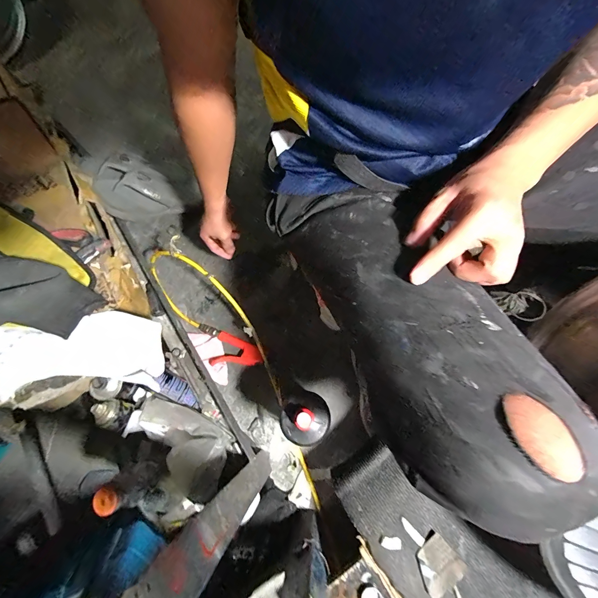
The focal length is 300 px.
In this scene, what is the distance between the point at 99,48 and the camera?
1203 millimetres

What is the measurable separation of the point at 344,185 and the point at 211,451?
18.78 inches

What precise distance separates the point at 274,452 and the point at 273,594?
0.222 m

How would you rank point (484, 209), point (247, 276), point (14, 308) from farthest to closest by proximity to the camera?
point (247, 276) → point (14, 308) → point (484, 209)

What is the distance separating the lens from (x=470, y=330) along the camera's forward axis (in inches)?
8.99

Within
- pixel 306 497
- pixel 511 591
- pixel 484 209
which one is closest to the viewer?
pixel 484 209

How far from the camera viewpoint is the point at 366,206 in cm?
33.1

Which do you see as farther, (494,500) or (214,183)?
(214,183)

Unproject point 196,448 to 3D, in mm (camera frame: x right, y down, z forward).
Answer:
(-183, 265, 527)

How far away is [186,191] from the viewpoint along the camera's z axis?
0.922 metres

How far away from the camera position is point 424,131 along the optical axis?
0.296m

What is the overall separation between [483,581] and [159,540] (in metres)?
0.482

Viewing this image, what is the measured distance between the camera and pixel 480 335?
0.226 metres

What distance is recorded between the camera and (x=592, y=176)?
0.339 m

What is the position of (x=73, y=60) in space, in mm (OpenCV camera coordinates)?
(-863, -909, 1131)

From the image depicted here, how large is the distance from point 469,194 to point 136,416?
0.635 metres

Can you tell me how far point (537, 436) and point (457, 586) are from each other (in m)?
0.417

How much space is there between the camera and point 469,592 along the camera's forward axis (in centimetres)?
42.0

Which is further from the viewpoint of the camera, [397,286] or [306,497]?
[306,497]

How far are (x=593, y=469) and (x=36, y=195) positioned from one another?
29.47 inches

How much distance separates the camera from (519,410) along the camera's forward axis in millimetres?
189

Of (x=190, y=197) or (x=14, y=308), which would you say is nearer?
(x=14, y=308)

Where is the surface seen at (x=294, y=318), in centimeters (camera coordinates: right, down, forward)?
(-1.1, 5.0, 78.2)
